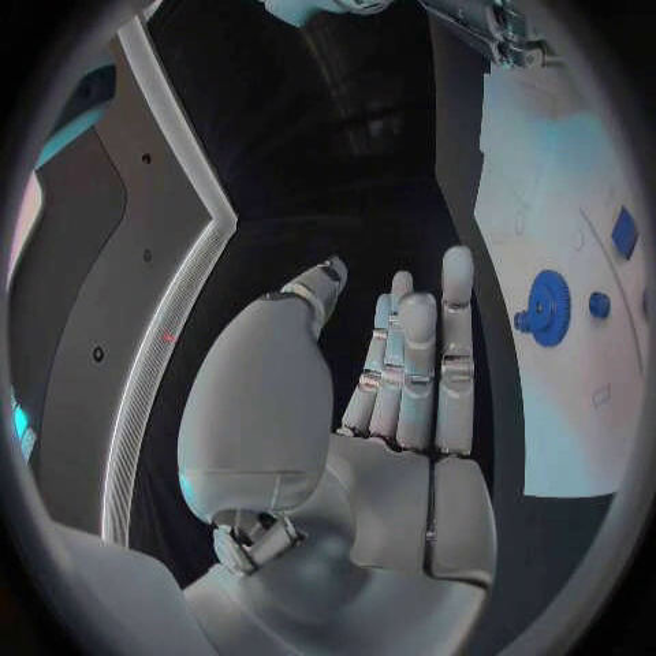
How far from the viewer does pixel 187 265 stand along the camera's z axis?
0.963 metres

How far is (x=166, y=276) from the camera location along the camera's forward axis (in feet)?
2.906

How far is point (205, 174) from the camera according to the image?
3.445ft

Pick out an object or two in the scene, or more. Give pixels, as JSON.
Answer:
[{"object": "gear", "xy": [547, 305]}]

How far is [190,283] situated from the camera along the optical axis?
0.969 m

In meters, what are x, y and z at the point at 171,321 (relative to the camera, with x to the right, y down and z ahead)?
(-0.955, -0.032, 0.865)

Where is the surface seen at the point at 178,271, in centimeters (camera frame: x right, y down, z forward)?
(-99.7, -30.0, 94.4)

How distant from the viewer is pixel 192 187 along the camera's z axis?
1.004m

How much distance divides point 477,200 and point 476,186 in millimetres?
31

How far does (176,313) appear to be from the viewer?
892 millimetres

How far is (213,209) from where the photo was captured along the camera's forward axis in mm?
1114

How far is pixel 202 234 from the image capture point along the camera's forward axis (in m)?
1.070
